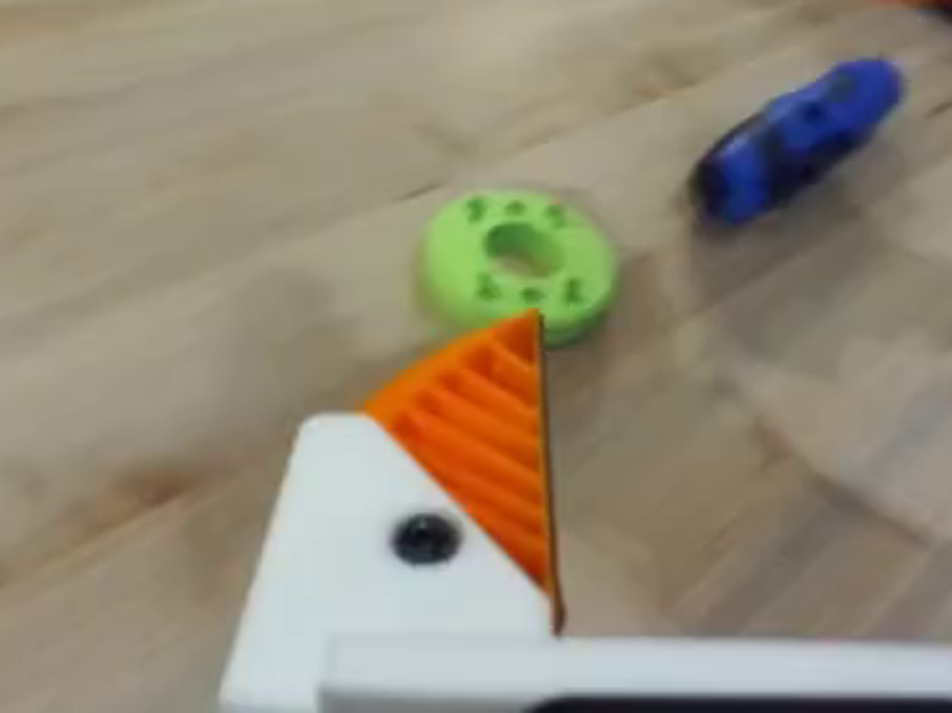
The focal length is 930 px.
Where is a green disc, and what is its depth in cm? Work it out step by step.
Location: (517, 255)
Opposite edges: (425, 244), (614, 283)
Apparent size = √((614 − 425)² + (283 − 244)²) = 193 px
Physical size ≈ 8.7 cm
Depth = focal length × physical size ÷ apparent size = 930 × 8.7 ÷ 193 = 41.9 cm
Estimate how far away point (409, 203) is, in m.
0.461
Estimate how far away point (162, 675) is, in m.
0.288
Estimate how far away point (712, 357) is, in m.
0.437
